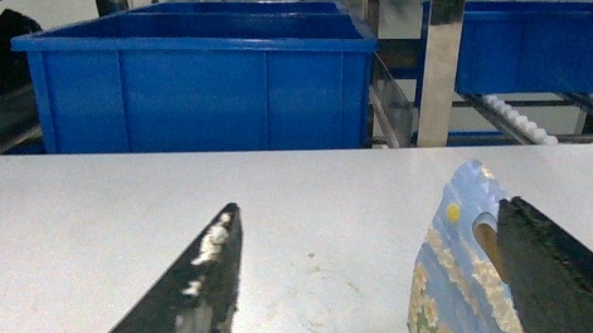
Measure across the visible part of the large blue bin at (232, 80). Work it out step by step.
Actual size ≈ 44.0 cm
Opposite edges: (33, 84), (370, 78)
Size in the image = √((370 - 33)² + (84 - 78)²) = 337 px
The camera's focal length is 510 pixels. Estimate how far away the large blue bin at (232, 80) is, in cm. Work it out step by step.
Distance = focal length · actual size / size in the image = 510 · 44.0 / 337 = 66.6 cm
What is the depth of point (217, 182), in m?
0.571
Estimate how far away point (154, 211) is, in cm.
52.8
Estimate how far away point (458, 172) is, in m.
0.328
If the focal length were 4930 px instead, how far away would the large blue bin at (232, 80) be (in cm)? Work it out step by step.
Distance = focal length · actual size / size in the image = 4930 · 44.0 / 337 = 643.7 cm
